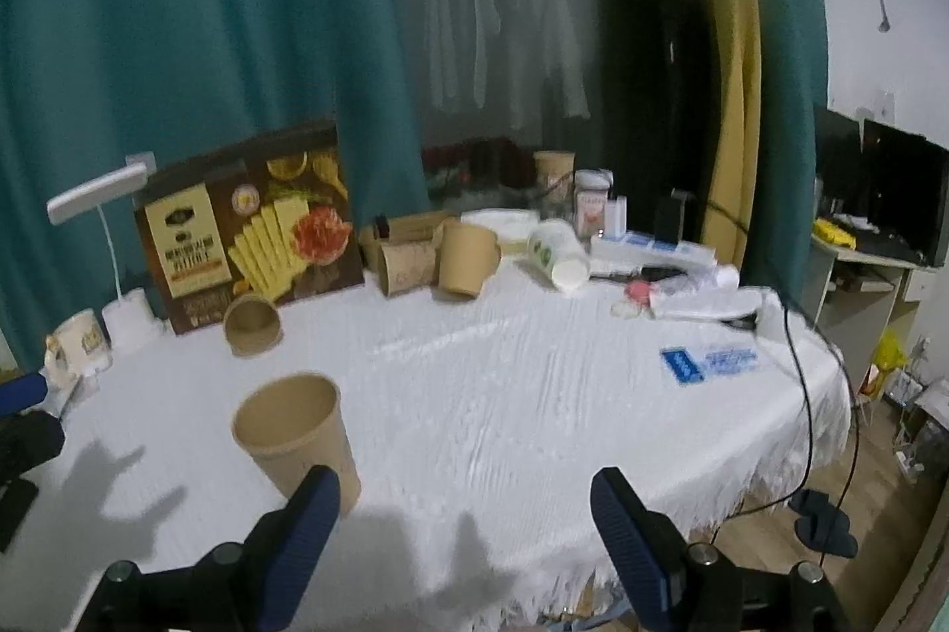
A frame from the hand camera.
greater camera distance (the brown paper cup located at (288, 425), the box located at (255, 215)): The box
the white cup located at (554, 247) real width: 0.065 metres
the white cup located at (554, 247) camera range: 0.494 metres
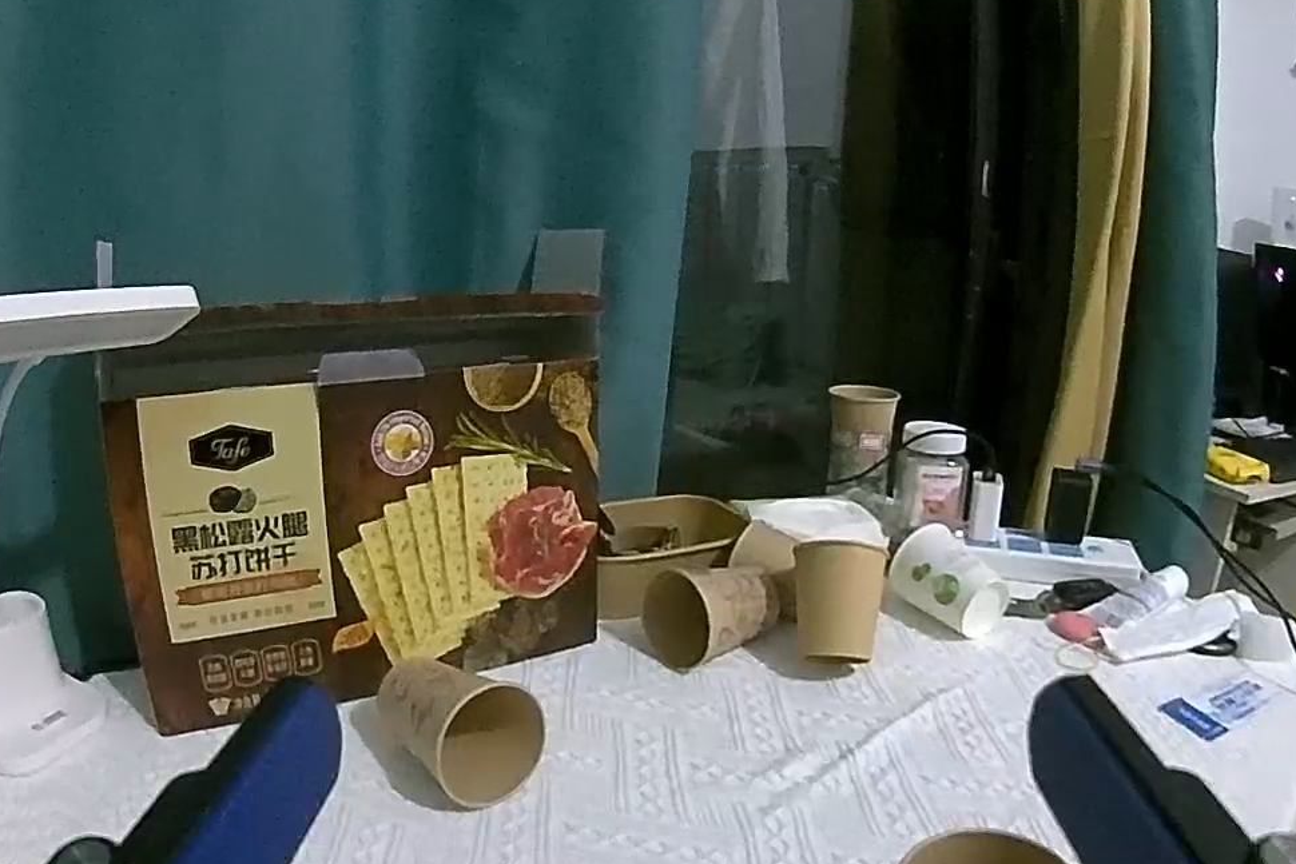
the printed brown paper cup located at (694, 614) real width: 0.062 metres
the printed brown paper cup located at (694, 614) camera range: 0.590 metres
